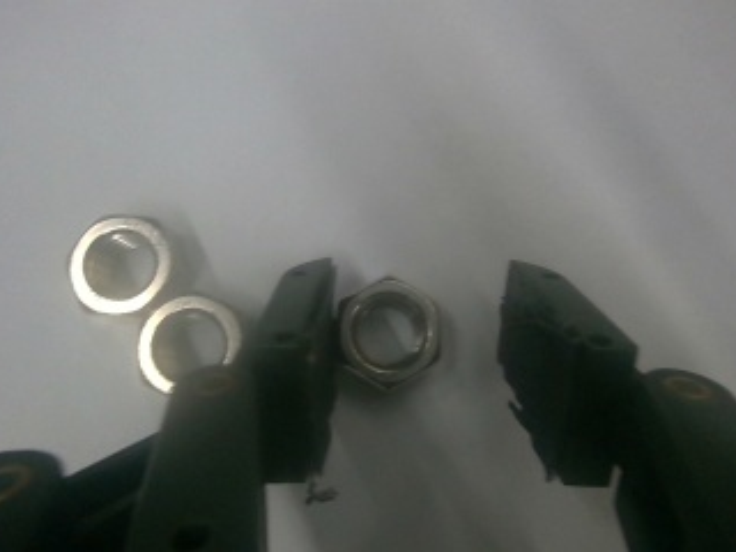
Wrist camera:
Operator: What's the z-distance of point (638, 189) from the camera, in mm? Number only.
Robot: 123
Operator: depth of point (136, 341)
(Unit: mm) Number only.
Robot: 112
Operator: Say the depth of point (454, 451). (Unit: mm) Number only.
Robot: 110
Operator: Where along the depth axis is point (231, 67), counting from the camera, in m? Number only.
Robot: 0.126
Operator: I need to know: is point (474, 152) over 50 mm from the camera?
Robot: yes
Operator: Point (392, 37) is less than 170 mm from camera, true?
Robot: yes
